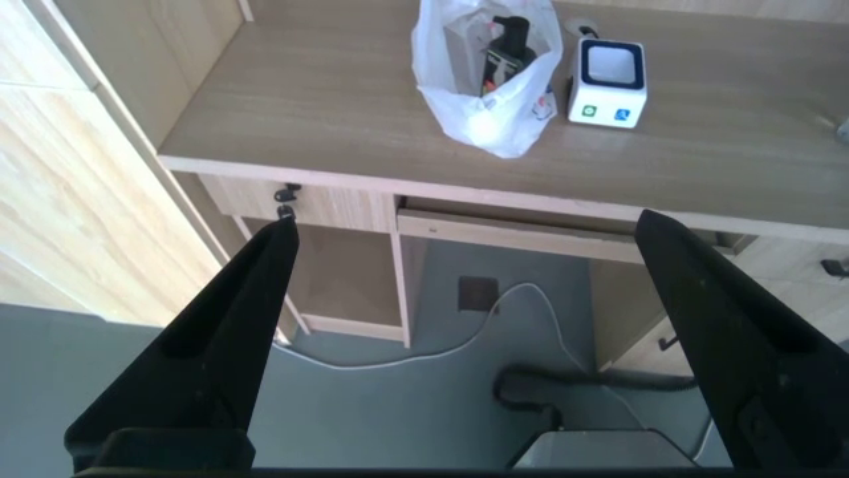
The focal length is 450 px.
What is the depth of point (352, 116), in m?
0.60
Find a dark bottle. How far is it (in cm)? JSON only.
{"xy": [511, 55], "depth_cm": 52.3}
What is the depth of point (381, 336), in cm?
111.1
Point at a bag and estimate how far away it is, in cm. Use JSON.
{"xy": [496, 121], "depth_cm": 46.6}
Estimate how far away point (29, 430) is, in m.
1.02
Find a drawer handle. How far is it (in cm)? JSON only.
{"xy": [665, 344], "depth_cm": 84.2}
